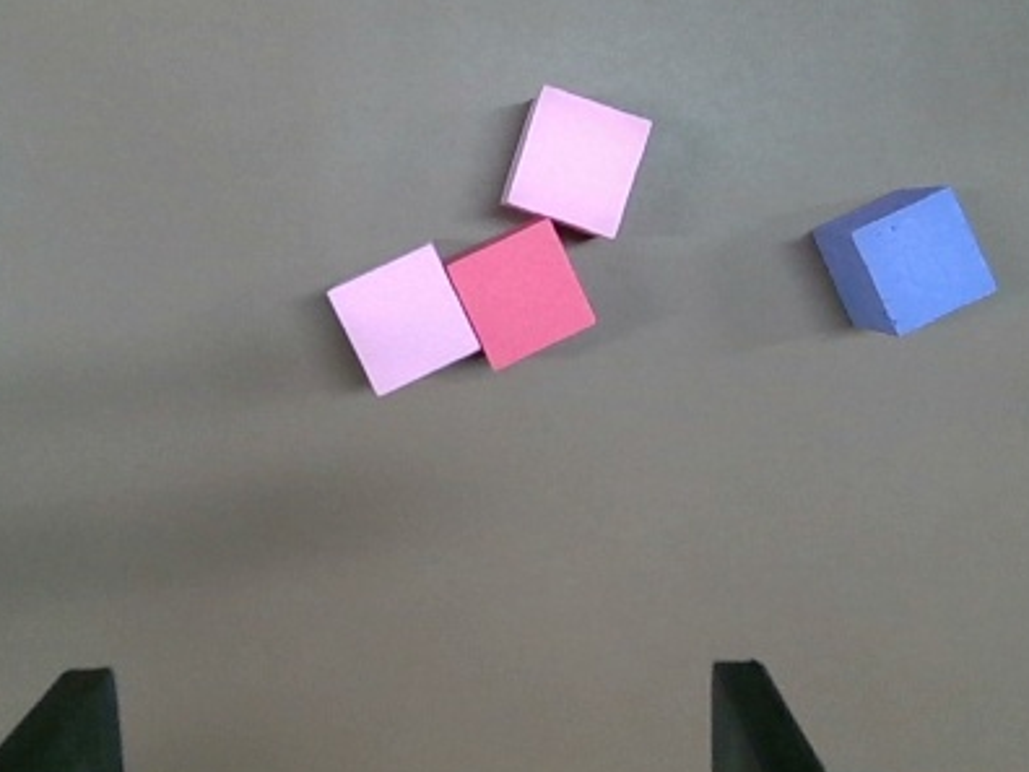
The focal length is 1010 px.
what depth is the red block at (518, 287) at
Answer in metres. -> About 0.513 metres.
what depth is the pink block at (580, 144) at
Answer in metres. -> About 0.508 metres.
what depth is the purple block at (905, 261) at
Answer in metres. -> About 0.518 metres.
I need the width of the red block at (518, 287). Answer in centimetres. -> About 5.8 centimetres.
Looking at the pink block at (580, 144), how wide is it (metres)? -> About 0.059 metres.
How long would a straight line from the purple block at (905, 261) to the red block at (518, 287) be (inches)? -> About 7.9 inches.
